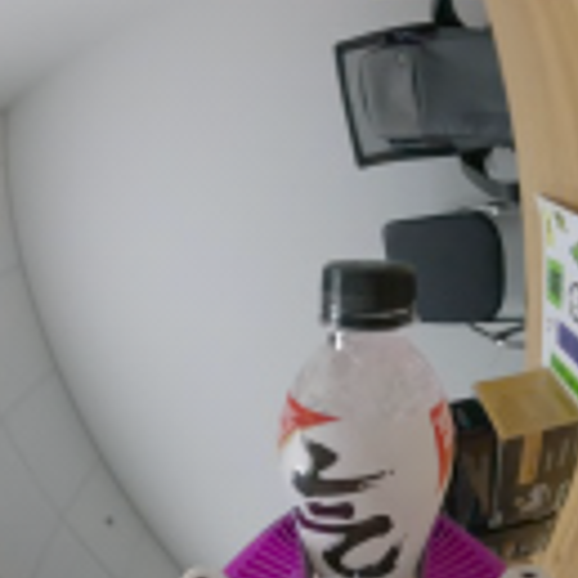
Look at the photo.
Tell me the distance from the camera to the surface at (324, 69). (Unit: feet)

4.3 feet

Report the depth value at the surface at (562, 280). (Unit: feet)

1.0 feet

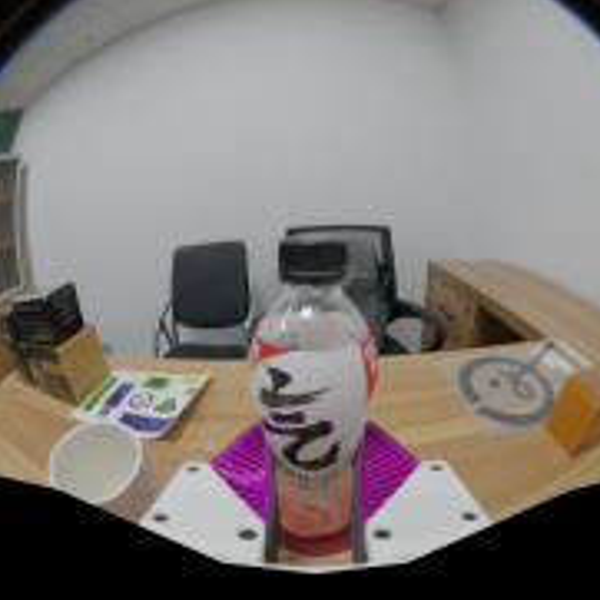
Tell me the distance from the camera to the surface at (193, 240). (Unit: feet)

4.8 feet

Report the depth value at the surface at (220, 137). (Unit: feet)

4.2 feet

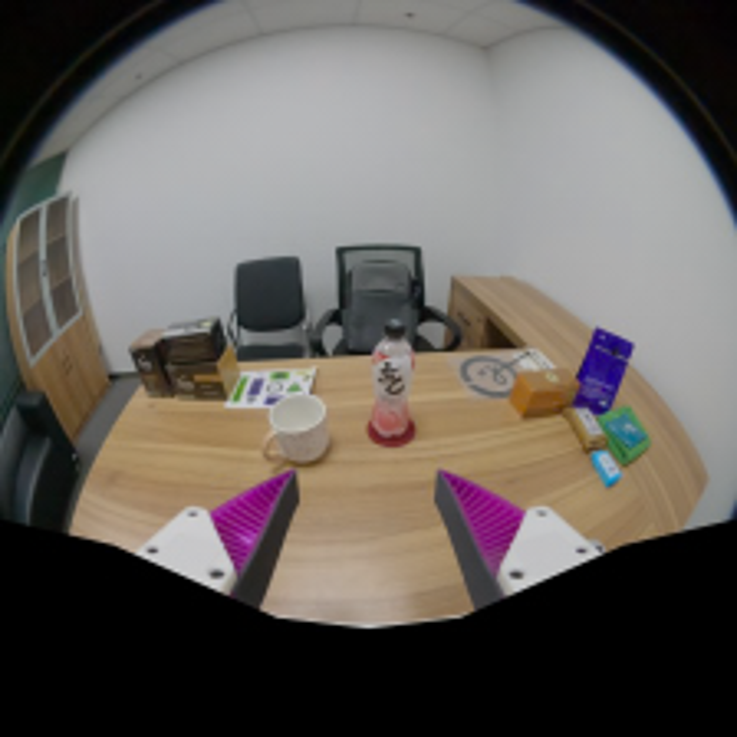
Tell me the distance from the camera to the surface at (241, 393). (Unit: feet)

2.0 feet

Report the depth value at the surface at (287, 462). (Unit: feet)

1.5 feet

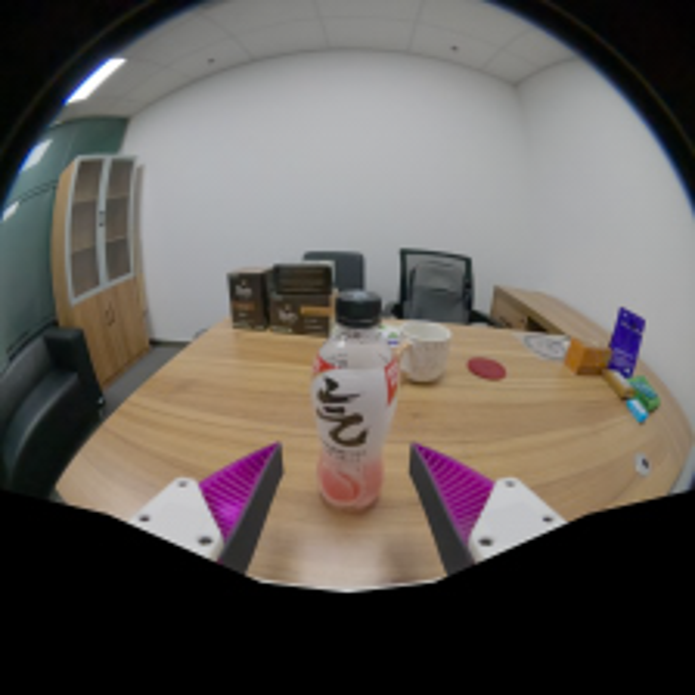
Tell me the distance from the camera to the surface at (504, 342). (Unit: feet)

2.1 feet

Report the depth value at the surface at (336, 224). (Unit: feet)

5.4 feet

